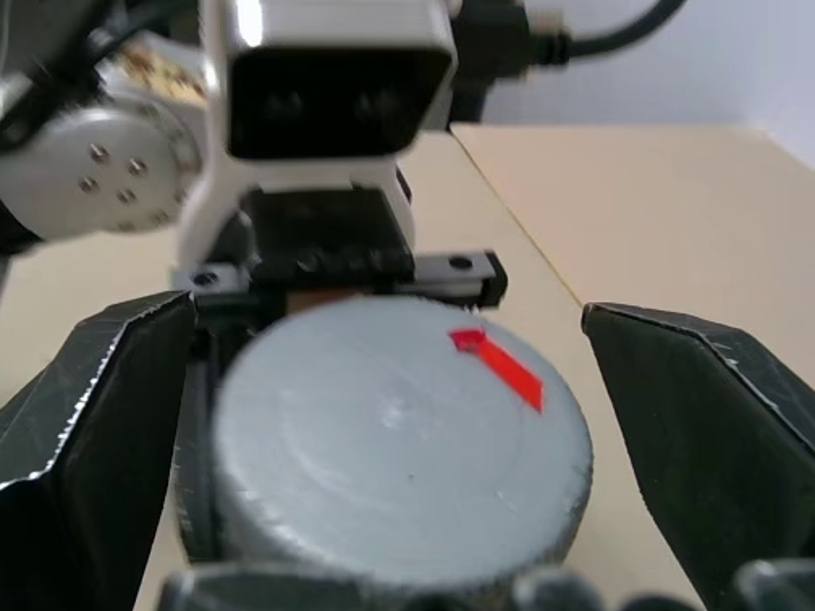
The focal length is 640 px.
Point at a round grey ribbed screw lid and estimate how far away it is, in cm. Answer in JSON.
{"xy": [379, 459], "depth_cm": 7.9}
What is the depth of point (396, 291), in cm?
14.0
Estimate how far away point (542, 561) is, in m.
0.073
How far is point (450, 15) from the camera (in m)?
0.121
